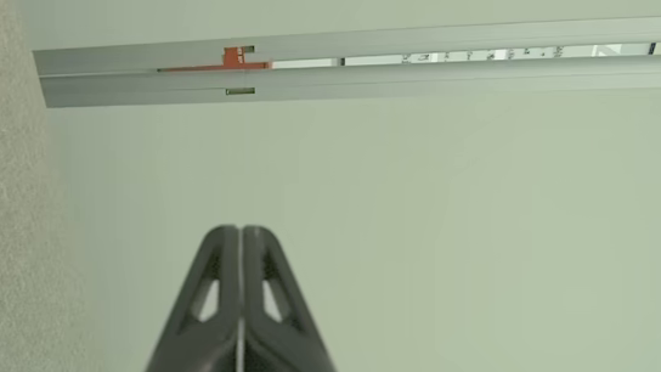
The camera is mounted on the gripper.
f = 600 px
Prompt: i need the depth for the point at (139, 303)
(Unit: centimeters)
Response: That's 84.2 centimeters.

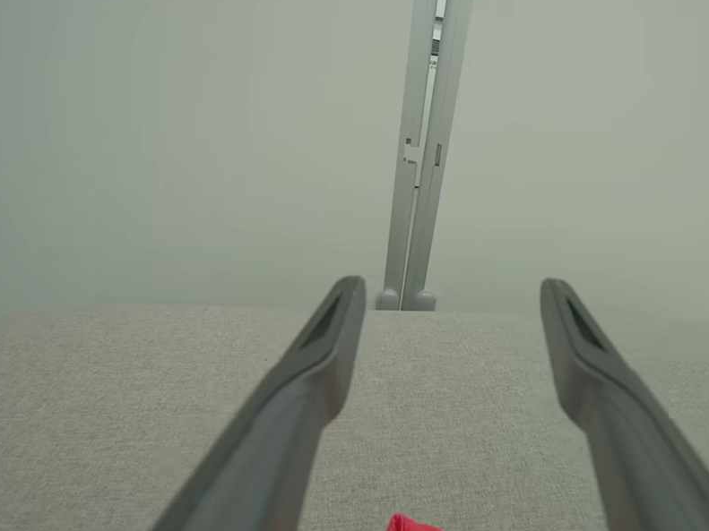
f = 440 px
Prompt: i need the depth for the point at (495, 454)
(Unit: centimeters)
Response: That's 28.3 centimeters.

